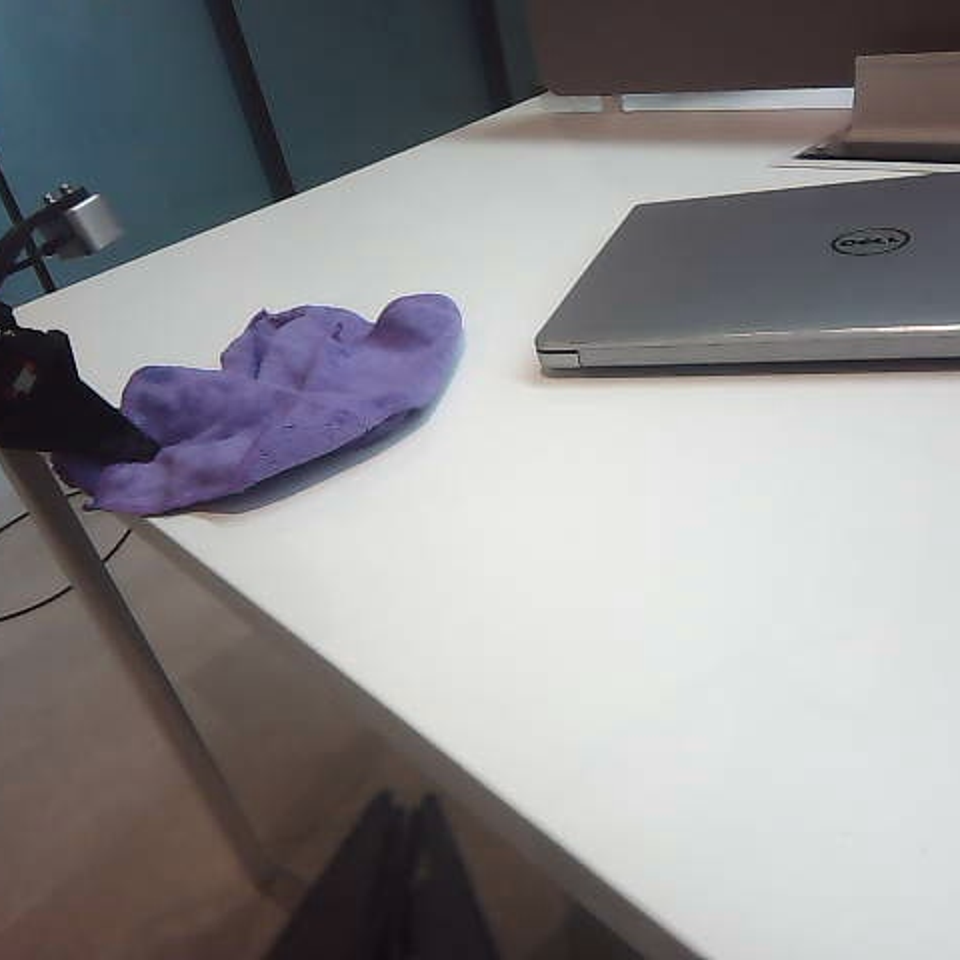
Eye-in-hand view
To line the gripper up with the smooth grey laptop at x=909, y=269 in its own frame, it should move 210 millimeters right and 70 millimeters down.
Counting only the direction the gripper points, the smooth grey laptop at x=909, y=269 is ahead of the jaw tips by 392 millimeters.
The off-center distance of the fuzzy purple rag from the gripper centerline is 104 millimeters left.
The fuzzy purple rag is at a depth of 520 millimeters.
